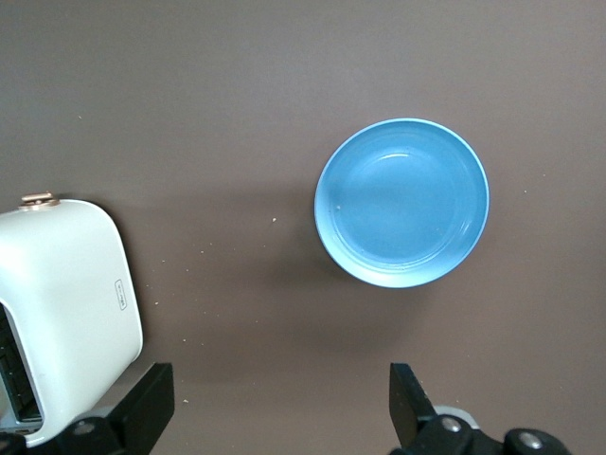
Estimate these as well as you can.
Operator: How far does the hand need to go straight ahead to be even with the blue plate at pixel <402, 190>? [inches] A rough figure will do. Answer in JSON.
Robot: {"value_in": 11}
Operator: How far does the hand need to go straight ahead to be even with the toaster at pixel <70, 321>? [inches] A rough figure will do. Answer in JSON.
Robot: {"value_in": 7}
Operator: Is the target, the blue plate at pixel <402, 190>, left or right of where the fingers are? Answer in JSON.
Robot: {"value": "right"}
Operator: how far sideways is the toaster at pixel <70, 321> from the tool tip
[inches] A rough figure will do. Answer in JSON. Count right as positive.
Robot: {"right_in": -9}
